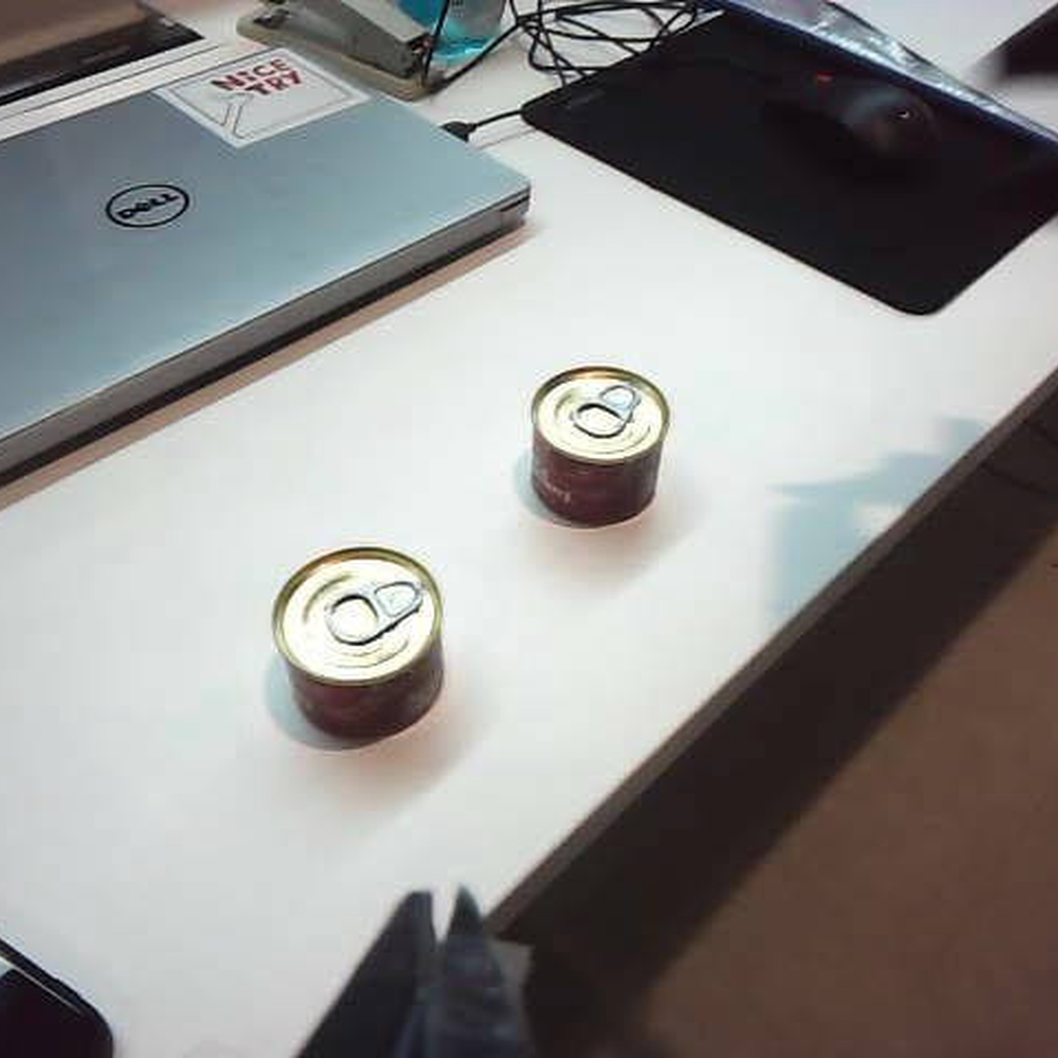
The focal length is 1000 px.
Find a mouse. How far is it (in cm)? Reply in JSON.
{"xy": [878, 122], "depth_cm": 56.0}
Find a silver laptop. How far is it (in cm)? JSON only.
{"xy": [56, 276], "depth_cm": 45.8}
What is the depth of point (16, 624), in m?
0.357
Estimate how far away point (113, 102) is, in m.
0.563
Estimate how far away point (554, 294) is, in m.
0.496
